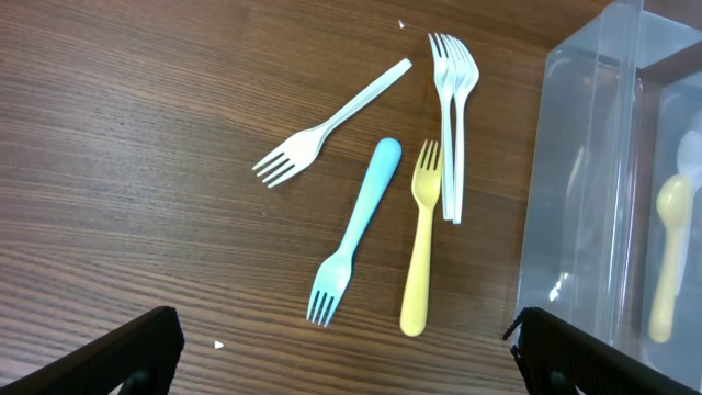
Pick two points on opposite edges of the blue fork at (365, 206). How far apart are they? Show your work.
True span ≈ 15.9 cm
Edge pixels: (312, 321), (396, 141)
Span in the image = √((396 - 312)² + (321 - 141)²) = 199 px
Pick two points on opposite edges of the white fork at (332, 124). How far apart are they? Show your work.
True span ≈ 16.1 cm
Edge pixels: (263, 179), (410, 64)
Span in the image = √((410 - 263)² + (179 - 64)²) = 187 px
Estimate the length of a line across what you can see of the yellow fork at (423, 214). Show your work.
True span ≈ 16.2 cm
Edge pixels: (413, 336), (430, 141)
Span in the image = √((430 - 413)² + (336 - 141)²) = 196 px
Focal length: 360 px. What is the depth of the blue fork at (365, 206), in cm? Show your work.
Distance from the camera = focal length · true span / span in the image = 360 · 15.9 / 199 = 28.8 cm
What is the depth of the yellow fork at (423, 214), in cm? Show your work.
Distance from the camera = focal length · true span / span in the image = 360 · 16.2 / 196 = 29.8 cm
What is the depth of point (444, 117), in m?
0.309
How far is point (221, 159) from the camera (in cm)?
27.3
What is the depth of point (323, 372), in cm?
27.4
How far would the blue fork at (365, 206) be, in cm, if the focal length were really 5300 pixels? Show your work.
Distance from the camera = focal length · true span / span in the image = 5300 · 15.9 / 199 = 423.5 cm
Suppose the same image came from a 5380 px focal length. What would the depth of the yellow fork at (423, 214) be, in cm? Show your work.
Distance from the camera = focal length · true span / span in the image = 5380 · 16.2 / 196 = 444.7 cm
